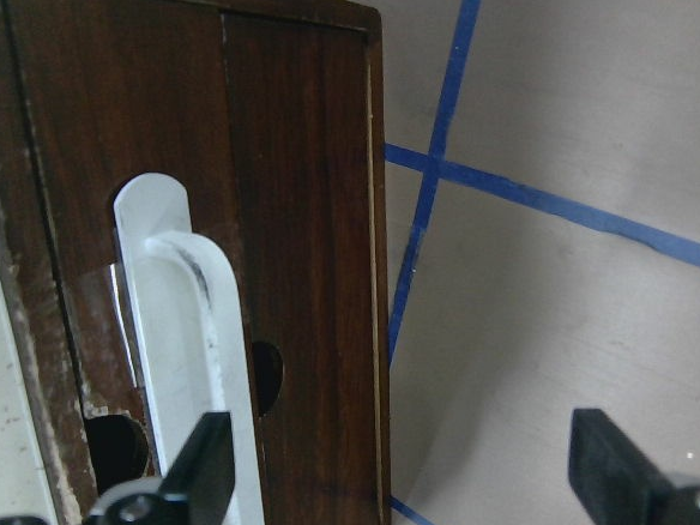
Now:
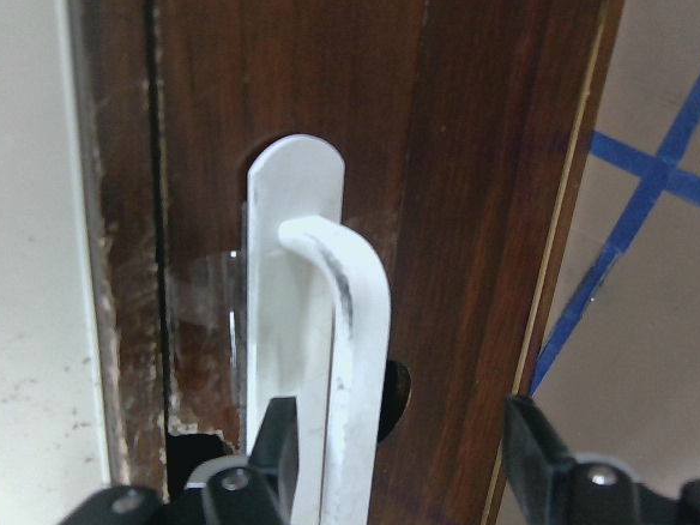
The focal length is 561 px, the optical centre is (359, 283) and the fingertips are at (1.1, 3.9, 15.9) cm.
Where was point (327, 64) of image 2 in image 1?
[159, 121]
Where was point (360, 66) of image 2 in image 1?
[184, 119]
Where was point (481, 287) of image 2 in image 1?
[323, 274]
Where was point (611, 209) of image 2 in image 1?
[410, 199]
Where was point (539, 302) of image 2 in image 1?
[377, 282]
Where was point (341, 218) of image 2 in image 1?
[192, 230]
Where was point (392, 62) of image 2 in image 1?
[209, 114]
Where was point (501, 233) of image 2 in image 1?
[329, 230]
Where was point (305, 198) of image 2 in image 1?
[160, 218]
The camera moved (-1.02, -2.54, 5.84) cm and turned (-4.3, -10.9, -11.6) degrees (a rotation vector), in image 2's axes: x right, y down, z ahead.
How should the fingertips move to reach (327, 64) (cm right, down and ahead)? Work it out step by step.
In image 1: (159, 121)
Lens distortion: small
Without the rotation = (159, 121) rotated by (4.3, 10.9, 11.6) degrees = (308, 56)
Disparity in x = 308 - 327 = -19 px
Pixels from centre = 308 - 359 = -51 px
Depth = (focal length * move right - pixels from centre * move ahead) / disparity = (561 * (-1.02) - (-51) * 5.84) / (-19) = (-572.22 - (-297.84)) / (-19) = -274.38 / (-19) = 14.4 cm
Right of the camera = (x - centre x) * depth / focal length = (327 - 359) * 14.4 / 561 = -0.8 cm
Down from the camera = (y - centre y) * depth / focal length = (64 - 283) * 14.4 / 561 = -5.6 cm
From the fingertips = (right, down, depth) - fingertips = (-0.8, -5.6, 14.4) - (1.1, 3.9, 15.9) = (-1.9, -9.5, -1.5) cm
Would closing now pinch that exact spot? no
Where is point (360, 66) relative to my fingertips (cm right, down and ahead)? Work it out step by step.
In image 1: (184, 119)
Lens distortion: small
Without the rotation = (184, 119) rotated by (4.3, 10.9, 11.6) degrees = (332, 58)
Disparity in x = 332 - 360 = -28 px
Pixels from centre = 332 - 359 = -27 px
Depth = (focal length * move right - pixels from centre * move ahead) / disparity = (561 * (-1.02) - (-27) * 5.84) / (-28) = (-572.22 - (-157.68)) / (-28) = -414.54 / (-28) = 14.8 cm
Right of the camera = (x - centre x) * depth / focal length = (360 - 359) * 14.8 / 561 = 0.0 cm
Down from the camera = (y - centre y) * depth / focal length = (66 - 283) * 14.8 / 561 = -5.7 cm
From the fingertips = (right, down, depth) - fingertips = (0.0, -5.7, 14.8) - (1.1, 3.9, 15.9) = (-1.1, -9.6, -1.1) cm
Would closing now pinch that exact spot? no
